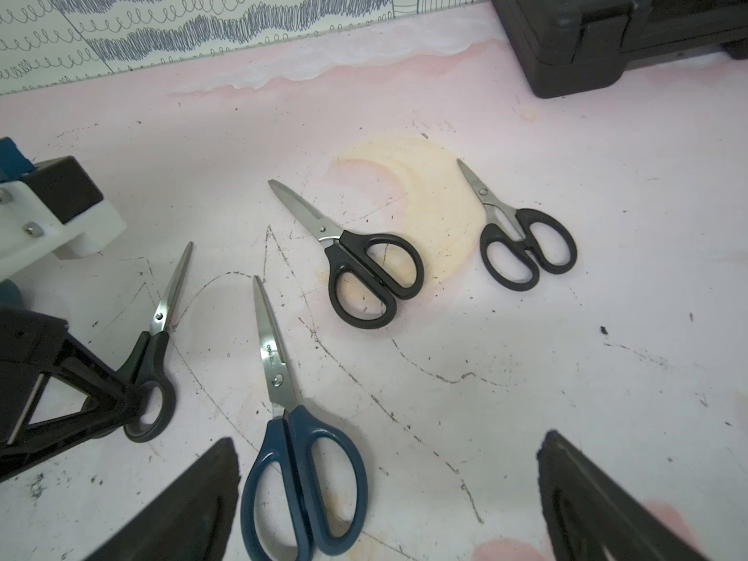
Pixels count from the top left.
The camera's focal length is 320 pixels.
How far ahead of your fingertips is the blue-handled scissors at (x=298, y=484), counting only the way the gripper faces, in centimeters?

4.2 cm

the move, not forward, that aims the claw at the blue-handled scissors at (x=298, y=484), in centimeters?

Left 4.7 cm; down 8.5 cm

